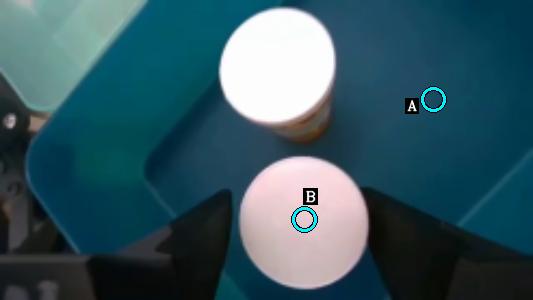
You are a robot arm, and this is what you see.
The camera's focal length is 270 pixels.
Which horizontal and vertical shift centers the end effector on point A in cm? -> 8.5 cm right, then 3.1 cm up.
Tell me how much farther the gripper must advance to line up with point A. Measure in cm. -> About 6.0 cm.
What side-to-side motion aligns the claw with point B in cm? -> 0.3 cm right.
